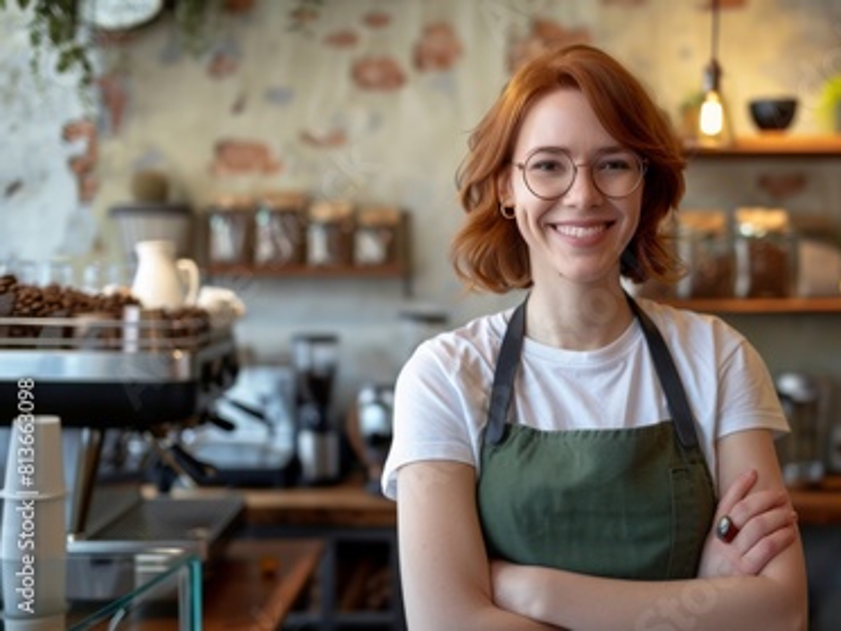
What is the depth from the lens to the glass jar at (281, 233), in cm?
411.3
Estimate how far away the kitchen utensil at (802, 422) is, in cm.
404.3
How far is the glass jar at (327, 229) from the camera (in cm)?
410.7
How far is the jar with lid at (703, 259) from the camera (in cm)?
409.4
